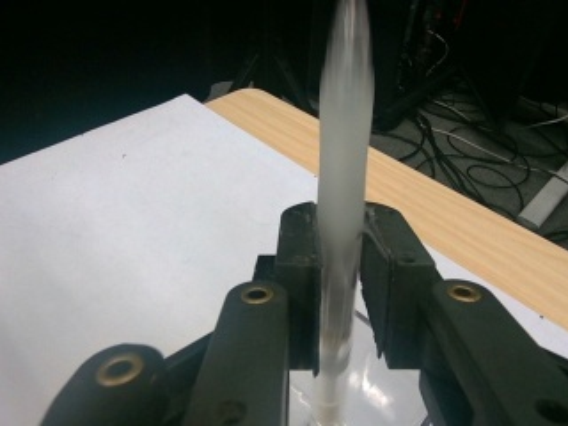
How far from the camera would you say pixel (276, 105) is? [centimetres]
Pixel (276, 105) sits about 46.8 centimetres away.
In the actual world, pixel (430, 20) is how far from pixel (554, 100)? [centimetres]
Roughly 60.6 centimetres.
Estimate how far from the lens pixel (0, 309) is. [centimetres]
Pixel (0, 309) sits about 24.8 centimetres away.
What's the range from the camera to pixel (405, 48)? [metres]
Somewhere near 1.421 metres.
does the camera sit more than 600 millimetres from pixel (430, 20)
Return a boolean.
true
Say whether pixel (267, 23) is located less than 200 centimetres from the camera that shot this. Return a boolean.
true
